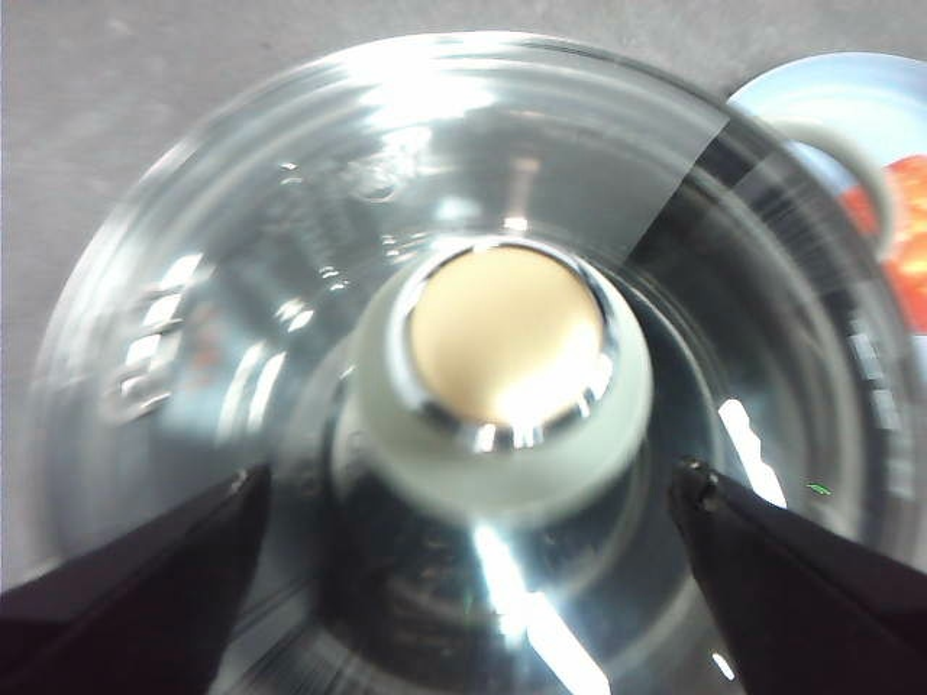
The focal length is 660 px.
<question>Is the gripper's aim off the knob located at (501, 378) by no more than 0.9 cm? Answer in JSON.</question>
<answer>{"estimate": false}</answer>
